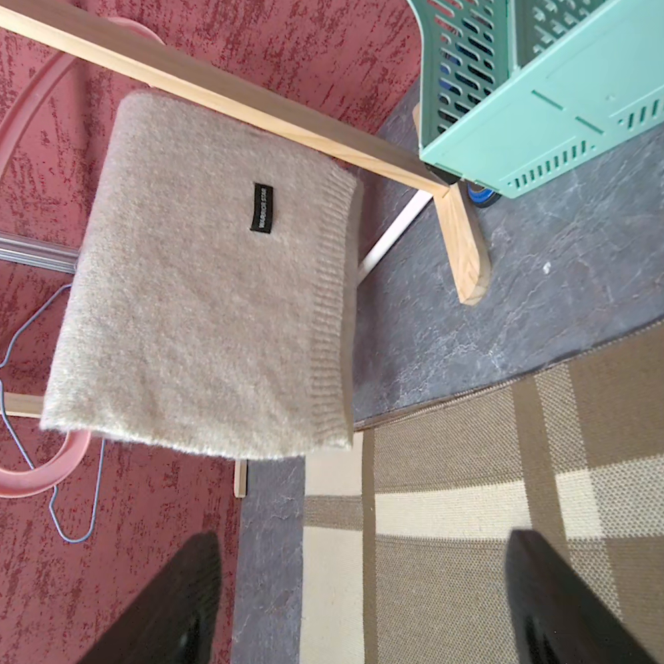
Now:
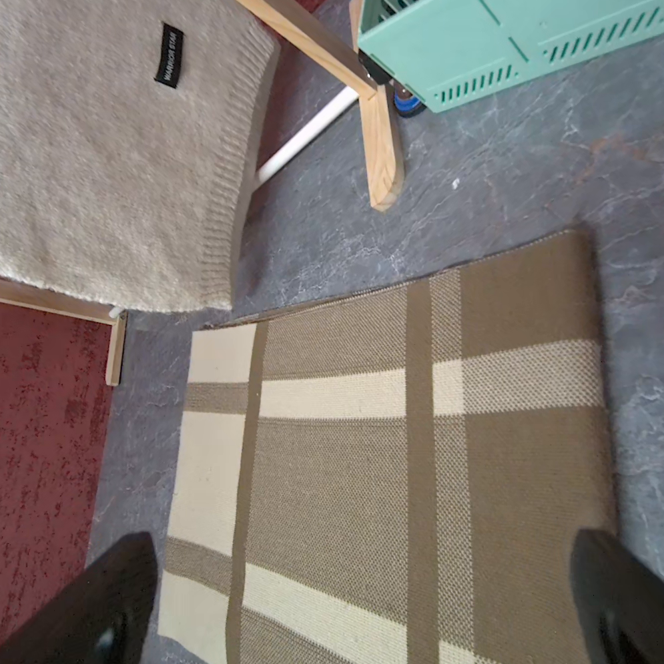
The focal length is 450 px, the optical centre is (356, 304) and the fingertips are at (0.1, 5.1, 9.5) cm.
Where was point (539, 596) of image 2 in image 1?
out of view
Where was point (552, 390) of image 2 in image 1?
out of view
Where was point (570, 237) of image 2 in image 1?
out of view
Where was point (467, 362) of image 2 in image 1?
[596, 473]
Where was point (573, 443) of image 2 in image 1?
out of view
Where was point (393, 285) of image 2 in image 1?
[496, 385]
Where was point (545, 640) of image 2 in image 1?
out of view
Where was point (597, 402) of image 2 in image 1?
out of view
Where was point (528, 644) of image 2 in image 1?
out of view
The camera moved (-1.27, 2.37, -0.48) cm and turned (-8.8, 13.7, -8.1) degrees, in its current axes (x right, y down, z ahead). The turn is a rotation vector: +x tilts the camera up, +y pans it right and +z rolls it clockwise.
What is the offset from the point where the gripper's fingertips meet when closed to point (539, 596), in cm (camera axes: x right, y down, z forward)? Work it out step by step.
Match in image 1: out of view, so can't triangulate
Depth by eye ≈ 21.9 cm
Right of the camera ≈ 8.9 cm
Down from the camera ≈ 13.3 cm
From the fingertips = (right, down, depth) − fingertips = (8.9, 13.3, 21.9) − (0.1, 5.1, 9.5) = (8.8, 8.2, 12.4) cm
Between the fingers? no
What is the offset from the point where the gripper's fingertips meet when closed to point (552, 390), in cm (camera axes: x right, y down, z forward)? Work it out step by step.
Match in image 1: out of view, so can't triangulate
Depth by eye ≈ 23.4 cm
Right of the camera ≈ 10.2 cm
Down from the camera ≈ 4.2 cm
From the fingertips = (right, down, depth) − fingertips = (10.2, 4.2, 23.4) − (0.1, 5.1, 9.5) = (10.1, -0.9, 13.9) cm
Between the fingers? no
